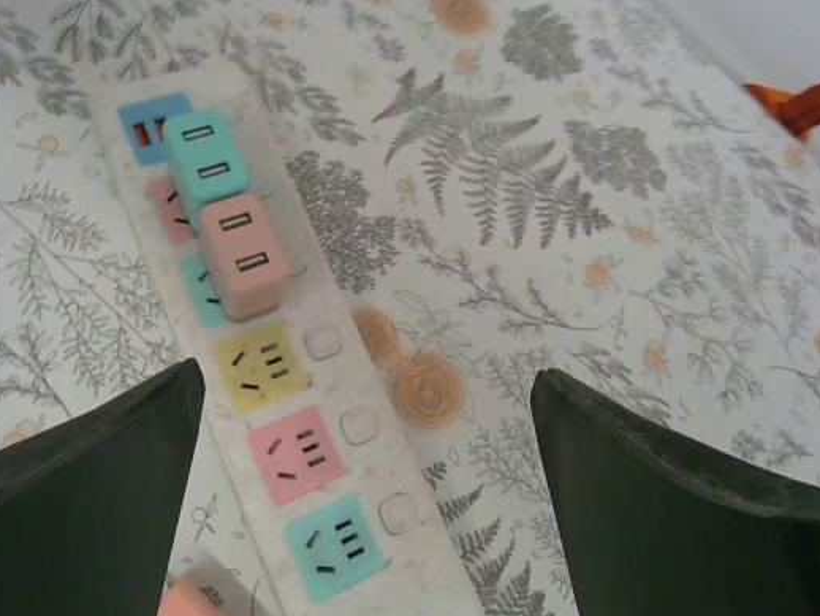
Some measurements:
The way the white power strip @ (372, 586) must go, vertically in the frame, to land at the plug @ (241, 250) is up.
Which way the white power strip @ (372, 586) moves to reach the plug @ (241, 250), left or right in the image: left.
